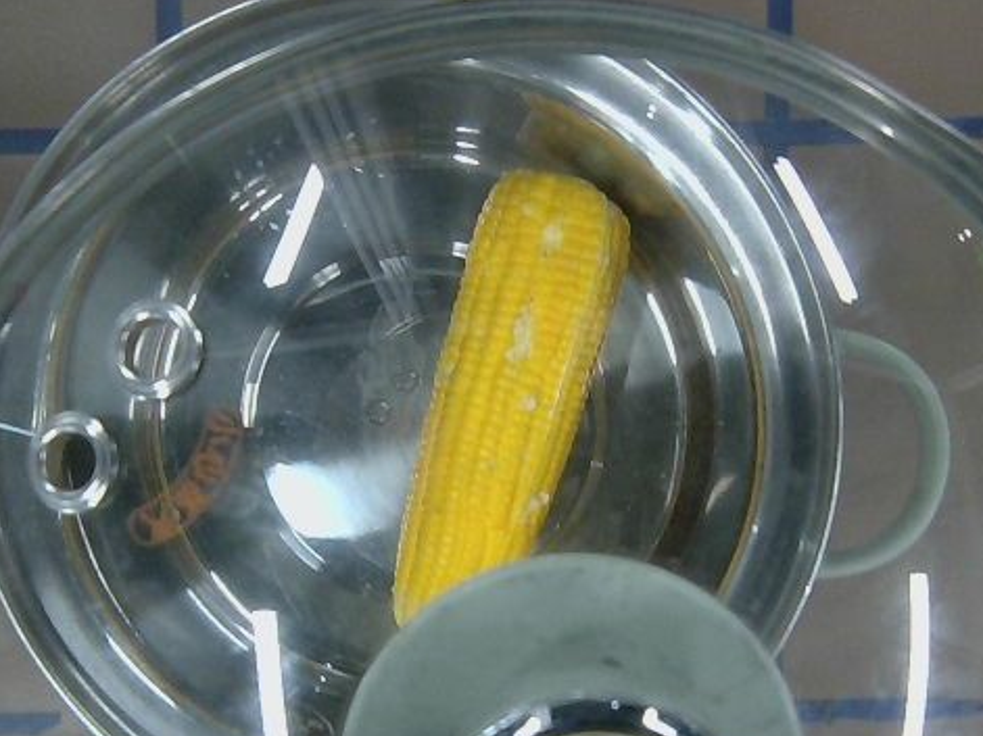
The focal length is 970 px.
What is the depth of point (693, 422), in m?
0.29
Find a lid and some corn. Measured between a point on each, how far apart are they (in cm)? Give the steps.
Lid: at (971, 666), depth ≈ 40.9 cm
Corn: at (545, 265), depth ≈ 29.6 cm
Gap across the image ≈ 23.3 cm
Depth gap = 40.9 - 29.6 = 11.3 cm
Distance = √(gap across the image² + depth gap²) = √(23.3² + 11.3²) = 25.9 cm
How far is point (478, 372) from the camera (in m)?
0.30
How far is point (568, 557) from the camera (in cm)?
14.1
